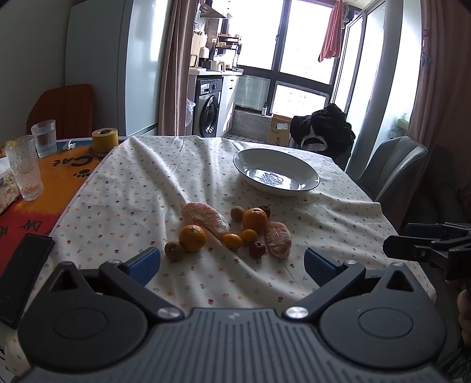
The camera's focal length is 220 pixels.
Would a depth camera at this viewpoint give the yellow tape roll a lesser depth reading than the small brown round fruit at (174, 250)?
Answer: no
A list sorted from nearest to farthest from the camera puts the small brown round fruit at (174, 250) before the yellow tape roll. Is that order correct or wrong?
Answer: correct
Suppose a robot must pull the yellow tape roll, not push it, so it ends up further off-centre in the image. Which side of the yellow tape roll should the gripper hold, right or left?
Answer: left
